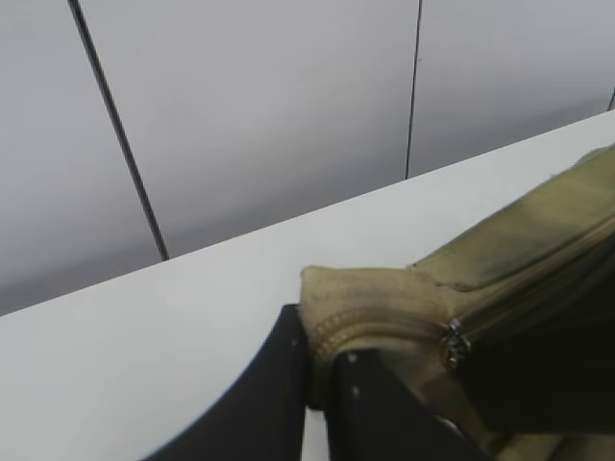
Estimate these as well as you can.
distance from camera to the spot at pixel (x=572, y=70)?

roughly 68.3 cm

Is it more than 5 cm from the camera to the spot at pixel (x=400, y=390)?

yes

What's the extra depth of the spot at pixel (x=429, y=115) beyond the spot at pixel (x=135, y=64)?

roughly 18.7 cm

So how far away from us is the spot at pixel (x=24, y=416) in this picture?

roughly 36.1 cm

Which would the camera see as farther away: the spot at pixel (x=254, y=413) or the spot at pixel (x=270, y=304)?

the spot at pixel (x=270, y=304)

What's the straight distance from the spot at pixel (x=270, y=304) over to the spot at pixel (x=254, y=413)?

roughly 36.1 cm

